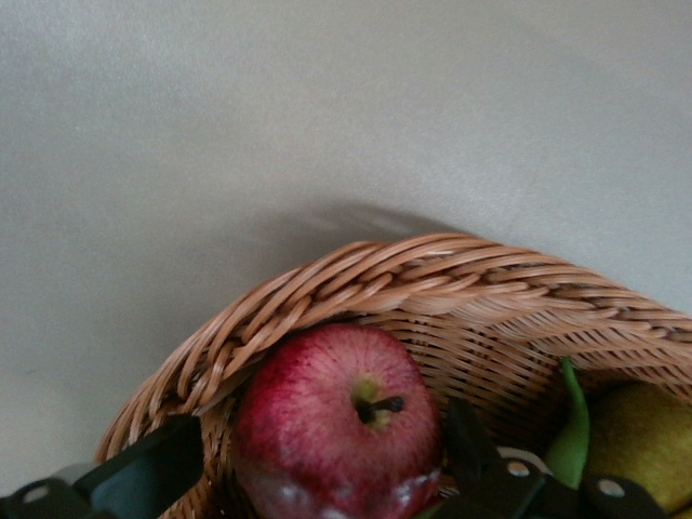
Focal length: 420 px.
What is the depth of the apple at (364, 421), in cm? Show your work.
True size ≈ 6.6 cm
Edges: (236, 421), (439, 421)
Size in pixels = 439 - 236 = 203 px
Depth = focal length × true size / size in pixels = 420 × 6.6 / 203 = 13.7 cm
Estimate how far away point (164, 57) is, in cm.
16.1
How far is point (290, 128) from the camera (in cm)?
17.3
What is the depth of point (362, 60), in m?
0.170
